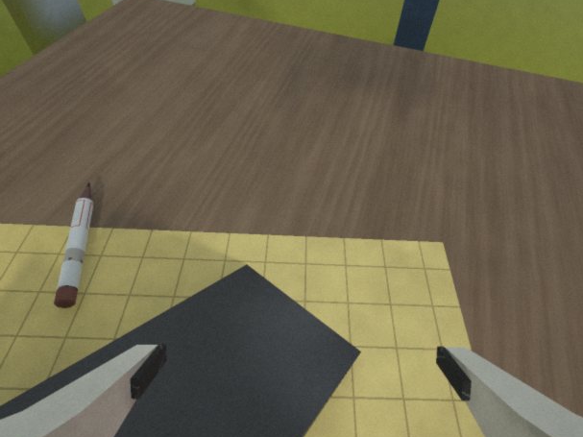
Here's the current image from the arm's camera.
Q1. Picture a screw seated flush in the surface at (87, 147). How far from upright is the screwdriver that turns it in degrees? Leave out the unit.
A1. 0

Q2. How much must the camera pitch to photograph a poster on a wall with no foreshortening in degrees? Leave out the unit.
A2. 52

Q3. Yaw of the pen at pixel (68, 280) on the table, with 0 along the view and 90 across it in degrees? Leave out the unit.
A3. 12

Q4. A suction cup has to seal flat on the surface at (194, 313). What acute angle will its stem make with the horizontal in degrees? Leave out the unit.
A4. 64

